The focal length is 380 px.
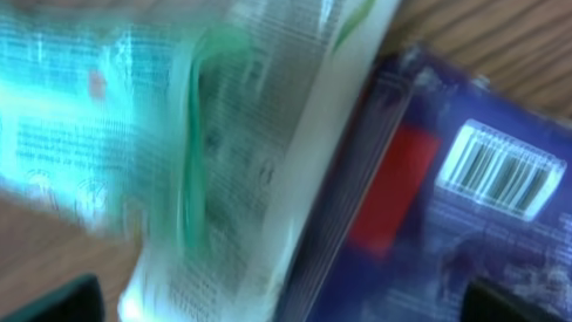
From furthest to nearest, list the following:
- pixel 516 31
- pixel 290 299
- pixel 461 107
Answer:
pixel 516 31
pixel 290 299
pixel 461 107

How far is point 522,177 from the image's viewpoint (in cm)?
11.4

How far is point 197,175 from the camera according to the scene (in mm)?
139

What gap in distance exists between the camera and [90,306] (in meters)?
0.089

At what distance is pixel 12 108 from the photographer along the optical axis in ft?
0.502

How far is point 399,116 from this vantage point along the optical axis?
0.374ft

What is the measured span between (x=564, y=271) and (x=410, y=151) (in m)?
0.061

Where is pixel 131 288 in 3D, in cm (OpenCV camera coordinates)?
(-7.2, 6.0, 17.7)

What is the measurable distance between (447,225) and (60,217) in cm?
15.9

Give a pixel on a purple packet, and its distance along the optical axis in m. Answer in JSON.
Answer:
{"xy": [495, 217], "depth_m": 0.116}

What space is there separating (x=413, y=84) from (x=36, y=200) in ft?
0.534

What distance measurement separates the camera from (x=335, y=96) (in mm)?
118

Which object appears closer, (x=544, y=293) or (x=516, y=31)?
(x=544, y=293)

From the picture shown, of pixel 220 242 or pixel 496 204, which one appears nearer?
pixel 496 204

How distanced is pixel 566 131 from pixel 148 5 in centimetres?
15.4

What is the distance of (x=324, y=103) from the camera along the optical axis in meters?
0.119

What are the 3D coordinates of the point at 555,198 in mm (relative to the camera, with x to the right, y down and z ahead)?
(81, 11, 114)

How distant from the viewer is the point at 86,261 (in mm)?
175
